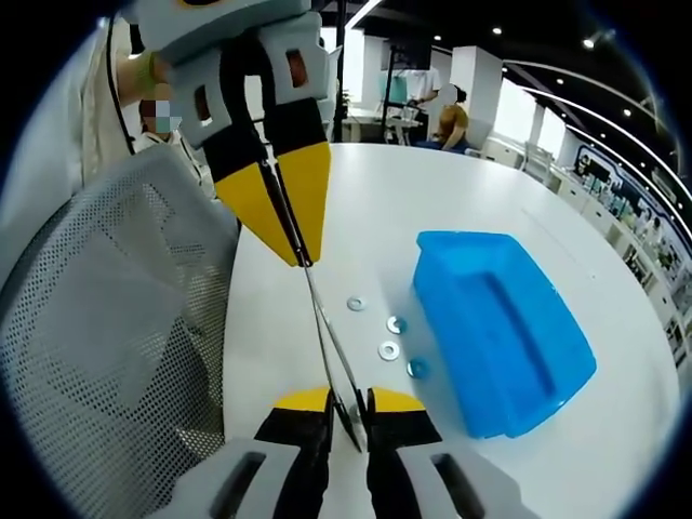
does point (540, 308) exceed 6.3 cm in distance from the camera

yes

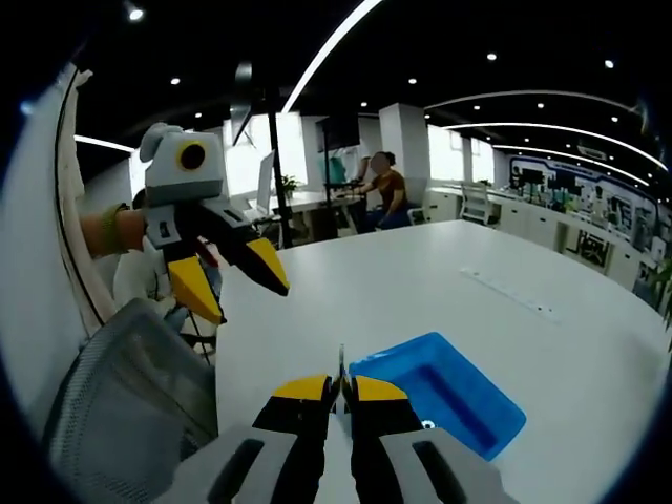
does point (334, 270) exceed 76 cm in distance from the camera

no

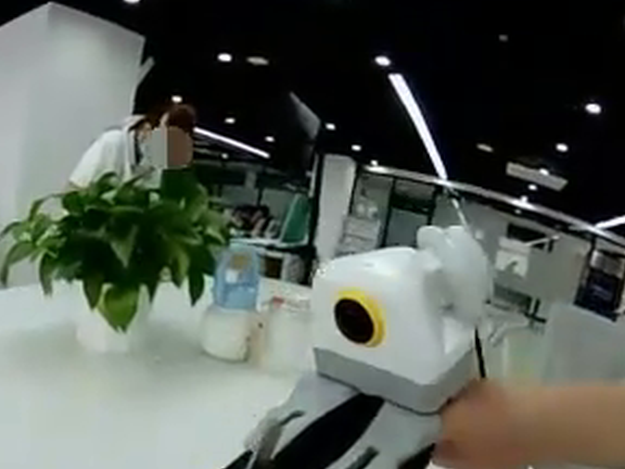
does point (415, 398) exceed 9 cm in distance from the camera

yes

